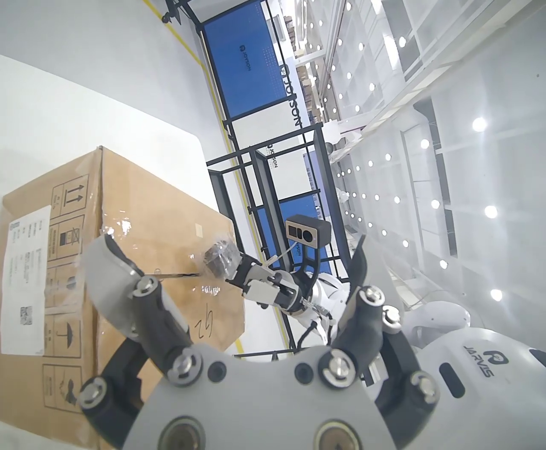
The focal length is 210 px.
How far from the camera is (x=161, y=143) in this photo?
53.7 centimetres

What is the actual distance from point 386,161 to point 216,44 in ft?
16.01

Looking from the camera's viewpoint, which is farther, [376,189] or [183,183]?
[376,189]

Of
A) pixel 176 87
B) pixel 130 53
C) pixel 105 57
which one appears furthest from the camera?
pixel 176 87

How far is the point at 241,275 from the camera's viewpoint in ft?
1.01

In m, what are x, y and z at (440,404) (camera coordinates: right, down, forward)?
(0.290, 0.284, 0.294)

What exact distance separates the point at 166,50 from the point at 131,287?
2.75 meters

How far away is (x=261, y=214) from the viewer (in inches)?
125.23

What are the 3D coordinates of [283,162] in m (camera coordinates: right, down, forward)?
(0.331, -0.969, 3.007)

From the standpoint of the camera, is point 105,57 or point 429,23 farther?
point 429,23

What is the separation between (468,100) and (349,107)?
2.40m

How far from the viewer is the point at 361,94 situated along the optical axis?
477.6 cm

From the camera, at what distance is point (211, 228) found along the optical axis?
35.2 cm

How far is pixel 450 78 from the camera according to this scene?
3345 millimetres

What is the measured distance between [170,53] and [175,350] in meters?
2.82

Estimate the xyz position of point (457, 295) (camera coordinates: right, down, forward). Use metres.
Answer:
(4.186, 1.423, 4.089)

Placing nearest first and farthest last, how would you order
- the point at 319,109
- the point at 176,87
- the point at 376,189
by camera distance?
the point at 176,87
the point at 319,109
the point at 376,189

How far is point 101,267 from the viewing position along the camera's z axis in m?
0.08

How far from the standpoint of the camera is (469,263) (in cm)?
377.1

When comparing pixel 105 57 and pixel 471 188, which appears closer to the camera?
pixel 105 57

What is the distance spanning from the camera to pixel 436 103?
376.9cm

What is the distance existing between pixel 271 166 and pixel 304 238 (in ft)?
9.55

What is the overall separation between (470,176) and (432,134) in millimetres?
1183
